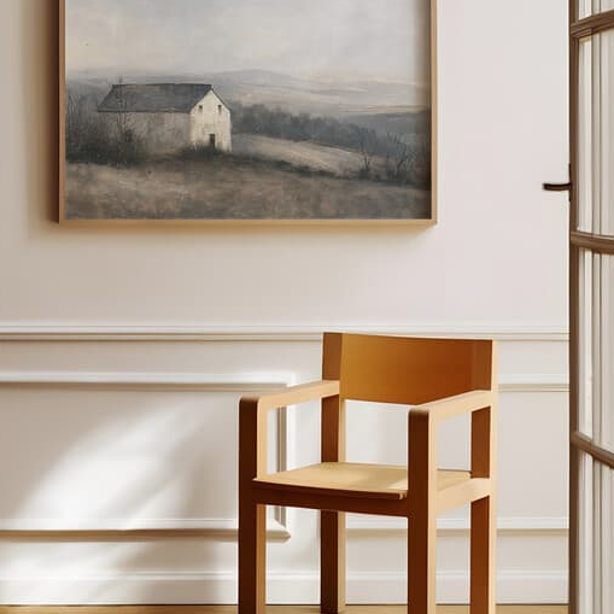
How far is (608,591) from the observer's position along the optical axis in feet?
7.32

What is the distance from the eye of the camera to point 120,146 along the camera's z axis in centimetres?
362

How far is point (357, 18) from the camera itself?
143 inches

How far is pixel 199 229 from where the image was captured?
365 centimetres

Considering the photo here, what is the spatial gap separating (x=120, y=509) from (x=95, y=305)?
0.58 metres

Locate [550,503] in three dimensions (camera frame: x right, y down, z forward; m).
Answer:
(0.68, 0.55, 3.72)

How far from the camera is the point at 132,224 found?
3.62 meters

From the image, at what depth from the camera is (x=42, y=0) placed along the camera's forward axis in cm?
361

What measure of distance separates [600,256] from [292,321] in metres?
1.50

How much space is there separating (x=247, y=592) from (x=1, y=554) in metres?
0.79

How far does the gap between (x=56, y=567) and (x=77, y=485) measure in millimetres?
237

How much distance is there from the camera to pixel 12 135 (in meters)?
3.62

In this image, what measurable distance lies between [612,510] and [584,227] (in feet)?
1.69

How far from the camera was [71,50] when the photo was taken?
3590 millimetres

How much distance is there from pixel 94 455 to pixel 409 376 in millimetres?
911

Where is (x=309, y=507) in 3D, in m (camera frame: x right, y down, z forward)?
(0.01, 0.48, 3.14)

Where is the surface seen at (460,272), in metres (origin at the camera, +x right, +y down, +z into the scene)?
(0.43, -0.10, 3.70)

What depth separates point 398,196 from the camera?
144 inches
